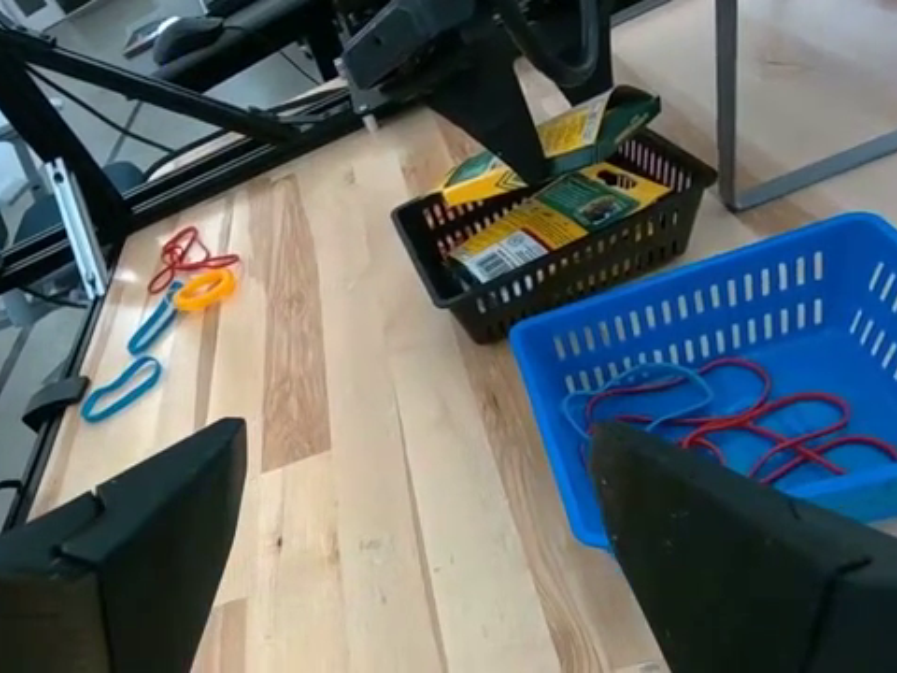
By my estimate, the blue bin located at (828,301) is 26.6 cm from the camera.
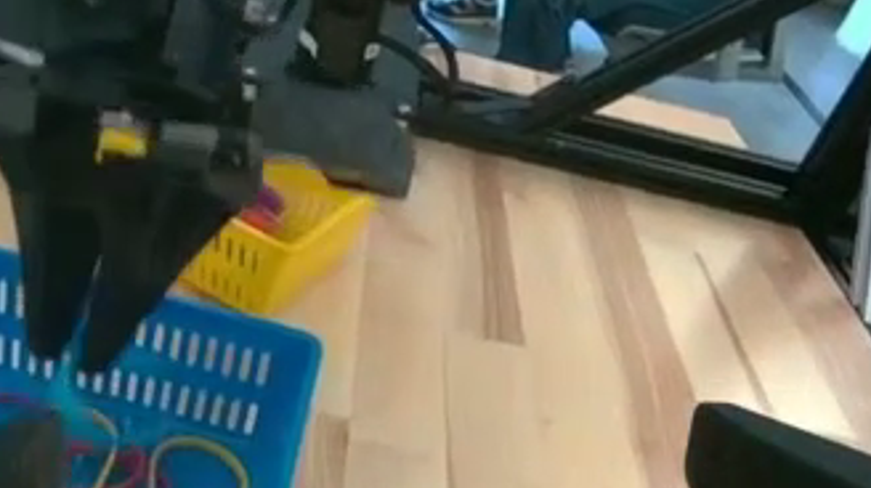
By my estimate, the yellow bin located at (256,269) is 39.1 cm from the camera.
